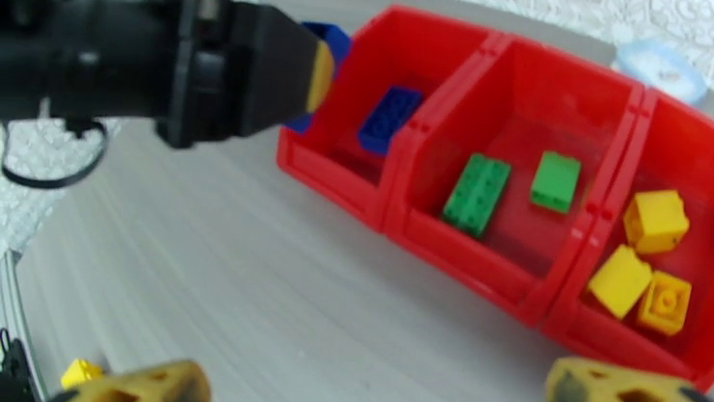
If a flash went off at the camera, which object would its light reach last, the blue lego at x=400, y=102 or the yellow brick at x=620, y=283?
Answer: the blue lego
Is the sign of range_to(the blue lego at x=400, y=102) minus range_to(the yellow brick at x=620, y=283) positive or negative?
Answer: positive
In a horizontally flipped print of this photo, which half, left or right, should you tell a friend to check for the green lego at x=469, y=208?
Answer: left
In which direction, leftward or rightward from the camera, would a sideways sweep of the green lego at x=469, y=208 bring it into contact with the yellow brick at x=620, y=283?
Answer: rightward
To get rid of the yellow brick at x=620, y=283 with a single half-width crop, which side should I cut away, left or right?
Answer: right
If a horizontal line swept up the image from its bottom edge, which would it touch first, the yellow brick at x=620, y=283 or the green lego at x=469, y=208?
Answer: the yellow brick
